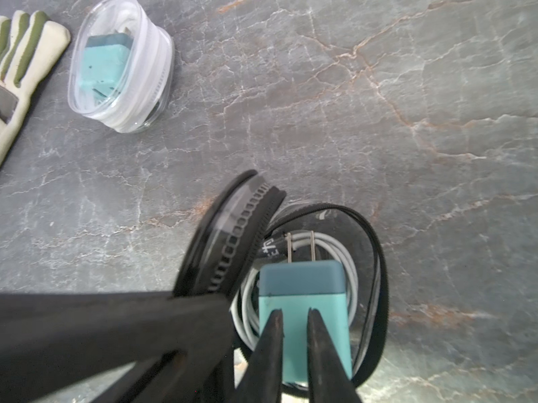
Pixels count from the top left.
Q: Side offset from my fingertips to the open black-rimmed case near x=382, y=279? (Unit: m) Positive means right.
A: 0.050
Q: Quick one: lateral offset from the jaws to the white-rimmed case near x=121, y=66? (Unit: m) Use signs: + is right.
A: -0.138
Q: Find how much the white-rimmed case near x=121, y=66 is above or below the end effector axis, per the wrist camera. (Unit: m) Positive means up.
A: 0.094
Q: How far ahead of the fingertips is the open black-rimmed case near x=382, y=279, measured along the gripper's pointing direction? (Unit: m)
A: 0.033
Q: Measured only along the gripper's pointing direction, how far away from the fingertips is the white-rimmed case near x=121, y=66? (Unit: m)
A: 0.141
